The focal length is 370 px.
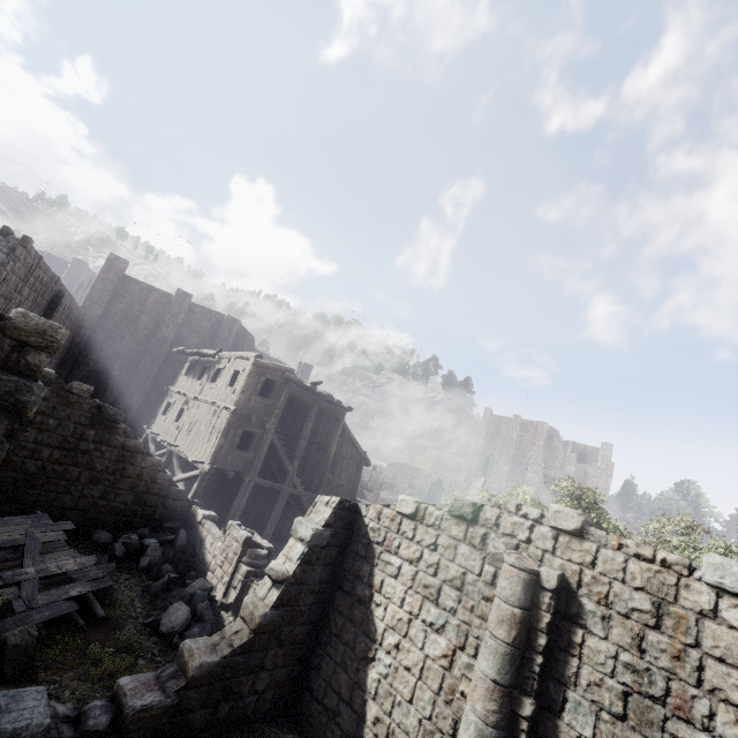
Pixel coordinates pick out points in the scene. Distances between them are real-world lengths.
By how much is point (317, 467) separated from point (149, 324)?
59.0 ft

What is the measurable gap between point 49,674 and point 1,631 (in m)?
1.56

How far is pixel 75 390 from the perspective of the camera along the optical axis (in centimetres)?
1306

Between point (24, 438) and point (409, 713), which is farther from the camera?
point (24, 438)

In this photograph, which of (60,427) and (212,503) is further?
(212,503)

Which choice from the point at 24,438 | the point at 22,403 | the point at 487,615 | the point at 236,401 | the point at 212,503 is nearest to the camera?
the point at 22,403

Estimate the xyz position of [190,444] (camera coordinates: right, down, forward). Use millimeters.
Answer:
(-9181, 3892, 19016)

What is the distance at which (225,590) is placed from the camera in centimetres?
1209

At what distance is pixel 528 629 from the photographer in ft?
21.7

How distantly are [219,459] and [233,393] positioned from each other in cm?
321

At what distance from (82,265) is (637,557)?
2352 inches

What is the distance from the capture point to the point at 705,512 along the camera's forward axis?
63.5 metres

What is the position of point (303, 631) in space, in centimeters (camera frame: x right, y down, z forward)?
(-165, 665, 935)

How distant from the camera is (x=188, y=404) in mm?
21609

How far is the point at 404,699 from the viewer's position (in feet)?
25.3

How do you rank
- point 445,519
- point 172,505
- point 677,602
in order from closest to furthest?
point 677,602 < point 445,519 < point 172,505

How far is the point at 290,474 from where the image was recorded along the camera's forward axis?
2017cm

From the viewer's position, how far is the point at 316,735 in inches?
337

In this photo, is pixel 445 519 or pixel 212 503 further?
pixel 212 503

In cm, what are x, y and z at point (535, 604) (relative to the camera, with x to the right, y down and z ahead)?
(302, 427, 669)

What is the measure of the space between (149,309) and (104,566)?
23260mm

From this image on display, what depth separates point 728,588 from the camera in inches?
216

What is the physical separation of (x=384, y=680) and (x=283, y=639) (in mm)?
2567
